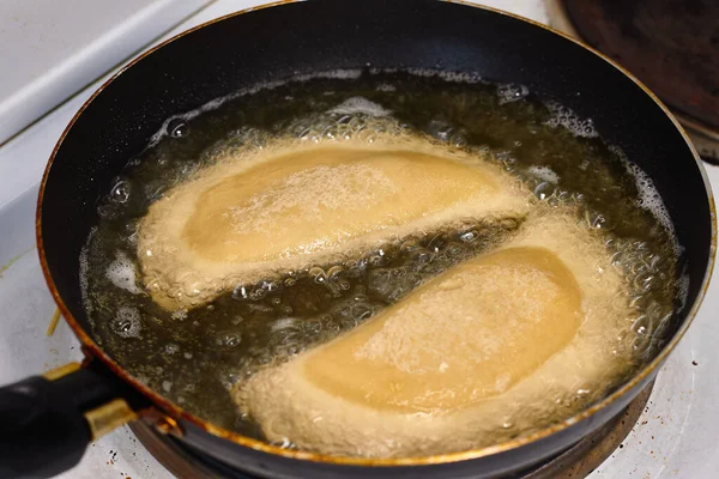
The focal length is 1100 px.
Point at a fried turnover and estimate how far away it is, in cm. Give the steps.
Pixel: (307, 210)
Endpoints: (138, 249), (501, 170)
Size in the image = sqrt((501 - 138)**2 + (249 - 170)**2) = 371 px
Physical size ~ 15.1 cm
Depth = focal length * physical size / size in the image = 1100 * 15.1 / 371 = 44.8 cm
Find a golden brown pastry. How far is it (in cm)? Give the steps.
Pixel: (457, 352)
Endpoints: (266, 435), (622, 284)
Size in the image = sqrt((622 - 266)**2 + (435 - 284)**2) = 387 px
Physical size ~ 13.8 cm
Depth = focal length * physical size / size in the image = 1100 * 13.8 / 387 = 39.2 cm
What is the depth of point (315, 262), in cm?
44.0
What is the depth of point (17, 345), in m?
0.44
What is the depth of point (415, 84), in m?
0.50
